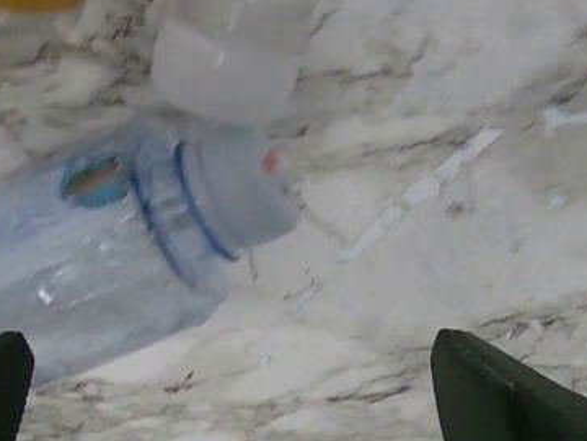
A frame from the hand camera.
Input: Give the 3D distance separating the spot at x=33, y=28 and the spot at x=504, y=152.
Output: My estimate is 13.6 cm.
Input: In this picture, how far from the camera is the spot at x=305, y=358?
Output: About 25.0 cm from the camera.
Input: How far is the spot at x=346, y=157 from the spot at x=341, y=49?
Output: Around 3.2 cm, point to point.
